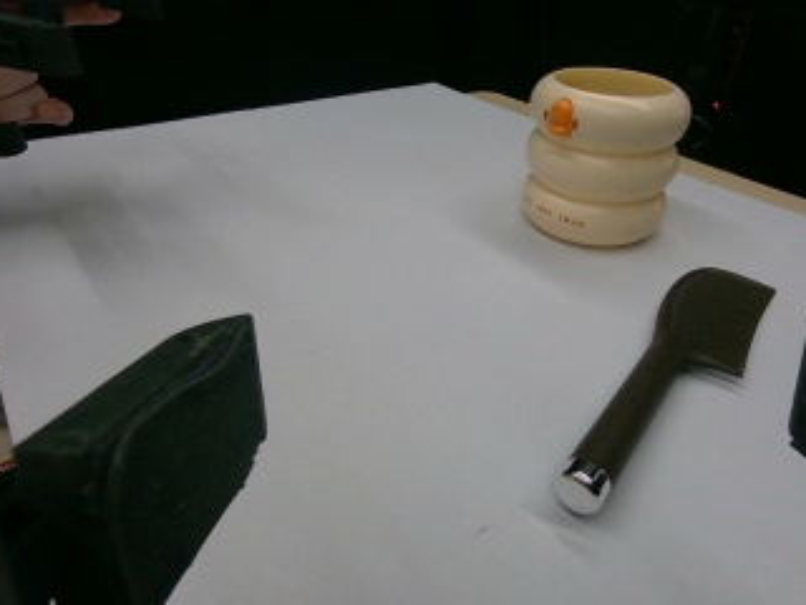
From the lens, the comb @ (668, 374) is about 25 centimeters away.
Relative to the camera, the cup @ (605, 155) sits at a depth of 33 centimeters.
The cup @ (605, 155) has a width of 10 centimeters.
